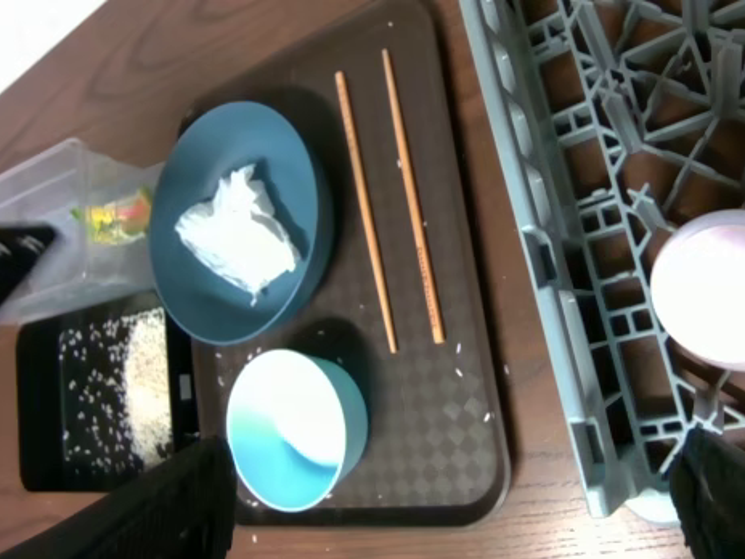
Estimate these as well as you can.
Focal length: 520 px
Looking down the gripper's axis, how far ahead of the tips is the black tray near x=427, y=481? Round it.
22 centimetres in the pointing direction.
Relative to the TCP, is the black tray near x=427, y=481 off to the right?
No.
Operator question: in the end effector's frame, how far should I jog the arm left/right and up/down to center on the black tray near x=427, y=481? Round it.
You'd move 2 centimetres left and 22 centimetres down.
